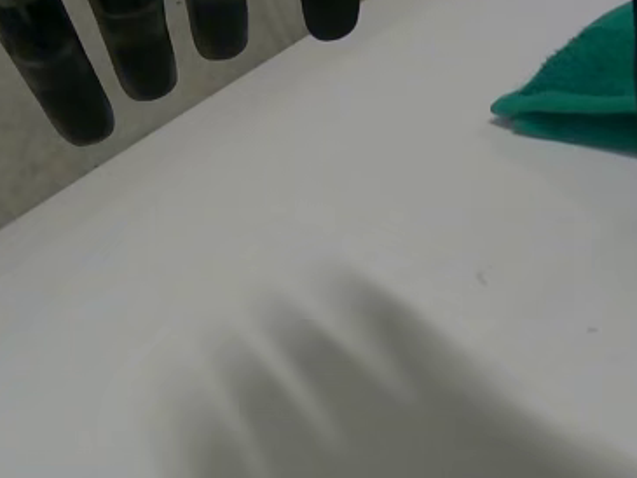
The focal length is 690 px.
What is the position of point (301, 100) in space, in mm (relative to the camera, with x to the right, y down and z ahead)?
(-13, -109, 555)

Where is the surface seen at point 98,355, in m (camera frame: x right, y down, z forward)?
(-0.120, 0.064, 0.378)

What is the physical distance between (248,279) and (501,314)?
0.504ft

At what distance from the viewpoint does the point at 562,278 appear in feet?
0.850

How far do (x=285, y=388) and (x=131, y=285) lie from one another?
180mm

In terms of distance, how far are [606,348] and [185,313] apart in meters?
0.223

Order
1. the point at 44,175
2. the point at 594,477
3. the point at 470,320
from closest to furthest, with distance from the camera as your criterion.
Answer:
the point at 594,477 → the point at 470,320 → the point at 44,175

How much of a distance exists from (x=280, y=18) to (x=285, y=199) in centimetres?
34.4

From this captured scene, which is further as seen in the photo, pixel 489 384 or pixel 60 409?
pixel 60 409

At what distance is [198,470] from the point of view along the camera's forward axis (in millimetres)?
266

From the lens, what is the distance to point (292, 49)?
70.1cm

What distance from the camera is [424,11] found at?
595 mm

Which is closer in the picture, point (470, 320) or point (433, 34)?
point (470, 320)

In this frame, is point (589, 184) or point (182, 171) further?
point (182, 171)

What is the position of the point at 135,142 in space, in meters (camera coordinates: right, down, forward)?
(-0.176, -0.092, 0.679)

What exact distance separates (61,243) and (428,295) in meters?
0.356

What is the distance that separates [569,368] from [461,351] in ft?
0.139

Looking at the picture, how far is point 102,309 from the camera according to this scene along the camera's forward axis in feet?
1.379

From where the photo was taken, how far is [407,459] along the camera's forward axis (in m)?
0.225

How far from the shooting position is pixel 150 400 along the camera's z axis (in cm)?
32.0

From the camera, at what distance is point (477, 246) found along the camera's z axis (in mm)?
299

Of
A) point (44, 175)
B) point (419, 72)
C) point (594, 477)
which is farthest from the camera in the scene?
point (44, 175)

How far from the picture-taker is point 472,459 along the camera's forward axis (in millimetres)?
213
